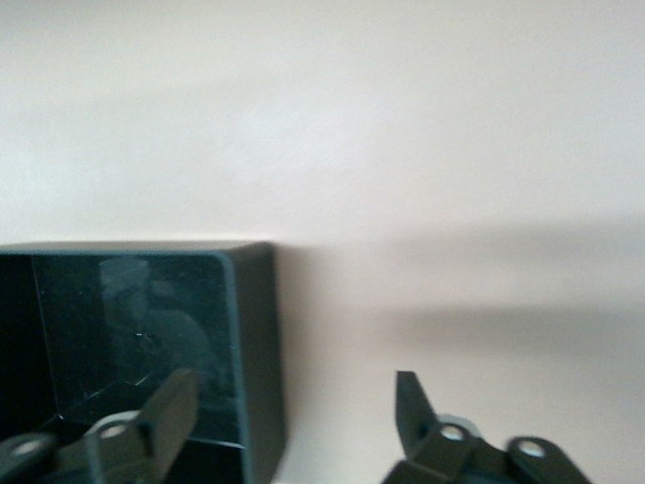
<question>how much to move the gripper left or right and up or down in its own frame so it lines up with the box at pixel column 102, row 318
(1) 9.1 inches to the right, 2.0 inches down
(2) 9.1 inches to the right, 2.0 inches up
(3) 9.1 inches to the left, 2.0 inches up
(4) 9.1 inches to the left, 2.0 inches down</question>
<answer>4</answer>
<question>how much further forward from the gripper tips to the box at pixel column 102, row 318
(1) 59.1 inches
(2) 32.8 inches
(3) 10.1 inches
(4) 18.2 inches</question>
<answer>3</answer>
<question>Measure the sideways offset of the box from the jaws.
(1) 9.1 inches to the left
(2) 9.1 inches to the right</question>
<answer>1</answer>
